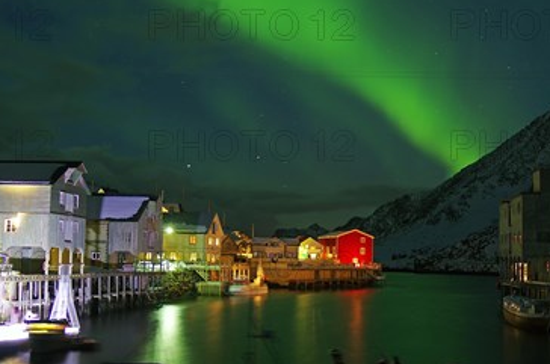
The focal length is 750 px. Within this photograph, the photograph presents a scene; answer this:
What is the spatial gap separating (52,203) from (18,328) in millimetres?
22285

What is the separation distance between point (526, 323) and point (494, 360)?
52.0ft

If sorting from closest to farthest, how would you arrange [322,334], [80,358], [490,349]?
[80,358] < [490,349] < [322,334]

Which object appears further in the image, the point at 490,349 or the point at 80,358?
the point at 490,349

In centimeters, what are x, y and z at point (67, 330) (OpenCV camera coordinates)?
(-1406, 1003, 5140)

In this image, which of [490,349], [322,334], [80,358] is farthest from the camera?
[322,334]

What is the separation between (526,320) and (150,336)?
107 feet

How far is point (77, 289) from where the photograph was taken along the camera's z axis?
80503 millimetres

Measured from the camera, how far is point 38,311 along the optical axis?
68571 millimetres

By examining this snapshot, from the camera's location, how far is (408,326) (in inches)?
3083

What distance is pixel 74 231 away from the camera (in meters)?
79.9

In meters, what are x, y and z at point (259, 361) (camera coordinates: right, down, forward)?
(-1.04, 11.93, 49.99)

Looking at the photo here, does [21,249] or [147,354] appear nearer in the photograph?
[147,354]

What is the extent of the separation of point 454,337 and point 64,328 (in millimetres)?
35106

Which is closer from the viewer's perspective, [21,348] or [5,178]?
[21,348]

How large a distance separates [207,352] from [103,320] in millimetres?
22762

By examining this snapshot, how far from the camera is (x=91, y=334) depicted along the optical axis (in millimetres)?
62483

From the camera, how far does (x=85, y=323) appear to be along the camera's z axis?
230 feet

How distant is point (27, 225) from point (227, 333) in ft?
72.5

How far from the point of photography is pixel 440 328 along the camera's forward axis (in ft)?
252

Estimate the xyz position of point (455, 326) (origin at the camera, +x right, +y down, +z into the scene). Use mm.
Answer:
(18683, 15006, 77366)

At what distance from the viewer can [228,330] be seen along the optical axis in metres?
70.5

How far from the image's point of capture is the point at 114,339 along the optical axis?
60.7m
